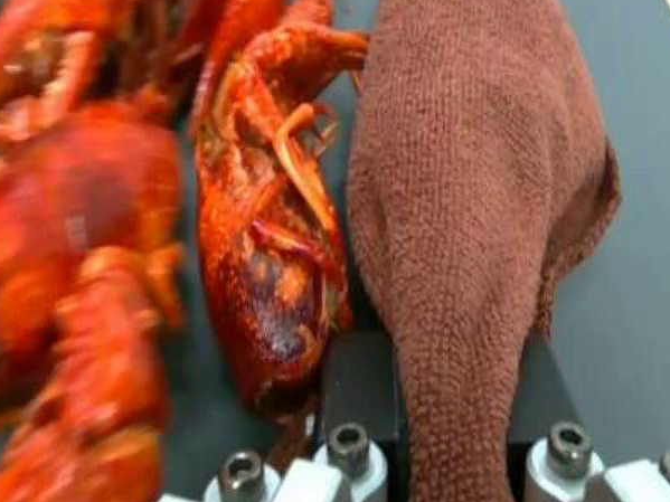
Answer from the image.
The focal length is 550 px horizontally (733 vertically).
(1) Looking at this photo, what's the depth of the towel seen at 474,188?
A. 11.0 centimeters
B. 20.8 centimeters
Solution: A.
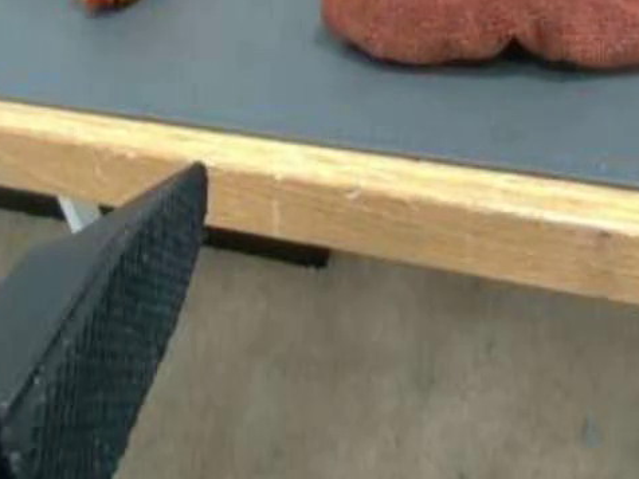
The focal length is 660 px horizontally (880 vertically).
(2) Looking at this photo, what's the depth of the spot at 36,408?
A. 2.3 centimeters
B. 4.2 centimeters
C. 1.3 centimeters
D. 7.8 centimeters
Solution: D.
